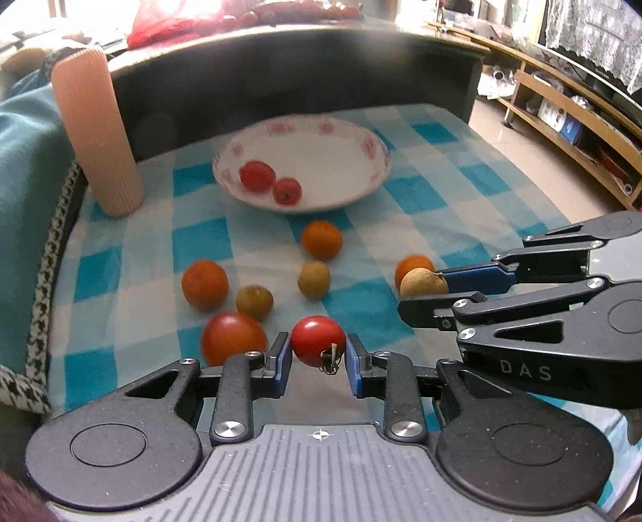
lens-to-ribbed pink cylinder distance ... 0.22 m.
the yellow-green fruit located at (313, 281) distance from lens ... 0.21 m.
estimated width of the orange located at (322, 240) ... 0.03 m.
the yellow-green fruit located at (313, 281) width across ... 0.02 m.
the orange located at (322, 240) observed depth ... 0.23 m.
